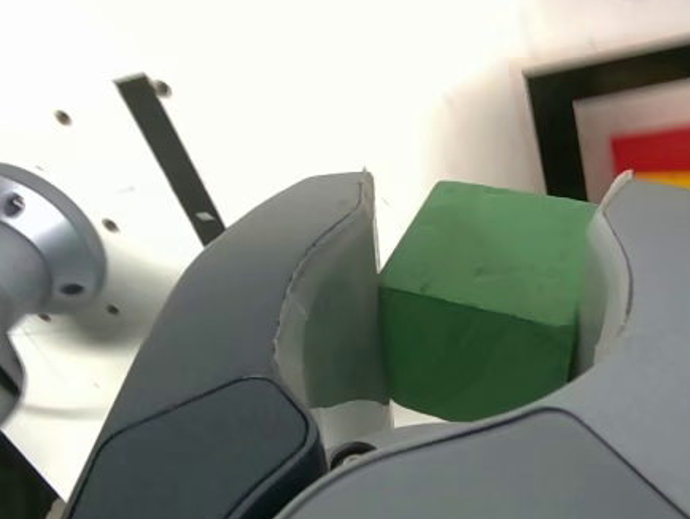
Point (59, 427) sits 20.2 inches from the camera.
Point (304, 155) appears at a camera distance of 11.9 inches.
From the lens, point (406, 131) is about 11.1 inches away.
